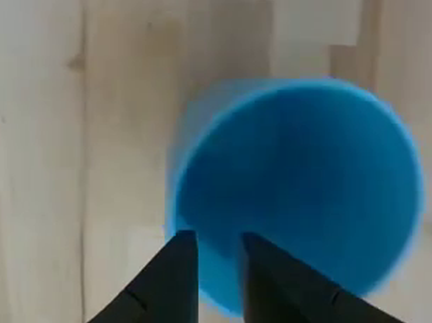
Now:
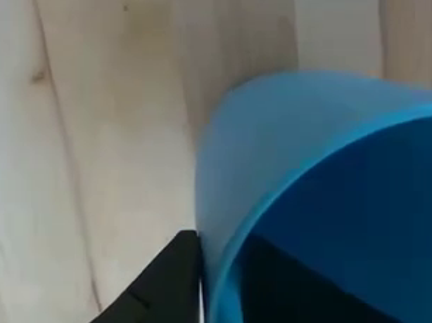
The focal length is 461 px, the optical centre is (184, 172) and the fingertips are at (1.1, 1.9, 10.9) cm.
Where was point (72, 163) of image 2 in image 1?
[86, 138]
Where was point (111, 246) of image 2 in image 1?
[102, 208]
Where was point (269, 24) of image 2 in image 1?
[251, 57]
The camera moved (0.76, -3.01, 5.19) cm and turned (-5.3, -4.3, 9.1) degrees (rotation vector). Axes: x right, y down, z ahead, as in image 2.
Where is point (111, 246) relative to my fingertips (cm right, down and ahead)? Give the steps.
Match in image 1: (102, 208)
Lens distortion: small
With the camera's turn undone = (102, 208) rotated by (5.3, 4.3, -9.1) degrees = (141, 175)
Disparity in y = 175 − 246 = -71 px
Pixels from centre = 175 − 172 = 3 px
Depth = (focal length × move down − pixels from centre × move ahead) ÷ disparity = (461 × (-3.01) − 3 × 5.19) ÷ (-71) = (-1387.61 − 15.57) ÷ (-71) = -1403.18 ÷ (-71) = 19.8 cm
Right of the camera = (x − centre x) × depth ÷ focal length = (111 − 184) × 19.8 ÷ 461 = -3.1 cm
Down from the camera = (y − centre y) × depth ÷ focal length = (246 − 172) × 19.8 ÷ 461 = 3.2 cm
Offset = (right, down, depth) − fingertips = (-3.1, 3.2, 19.8) − (1.1, 1.9, 10.9) = (-4.2, 1.3, 8.9) cm
Would closing now pinch that exact spot? no
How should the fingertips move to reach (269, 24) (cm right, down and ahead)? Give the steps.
Match in image 1: (251, 57)
Lens distortion: small
With the camera's turn undone = (251, 57) rotated by (5.3, 4.3, -9.1) degrees = (266, -4)
Disparity in y = -4 − 24 = -28 px
Pixels from centre = -4 − 172 = -176 px
Depth = (focal length × move down − pixels from centre × move ahead) ÷ disparity = (461 × (-3.01) − (-176) × 5.19) ÷ (-28) = (-1387.61 − (-913.44)) ÷ (-28) = -474.17 ÷ (-28) = 16.9 cm
Right of the camera = (x − centre x) × depth ÷ focal length = (269 − 184) × 16.9 ÷ 461 = 3.1 cm
Down from the camera = (y − centre y) × depth ÷ focal length = (24 − 172) × 16.9 ÷ 461 = -5.4 cm
Offset = (right, down, depth) − fingertips = (3.1, -5.4, 16.9) − (1.1, 1.9, 10.9) = (2.0, -7.3, 6.0) cm
Would closing now pinch that exact spot? no
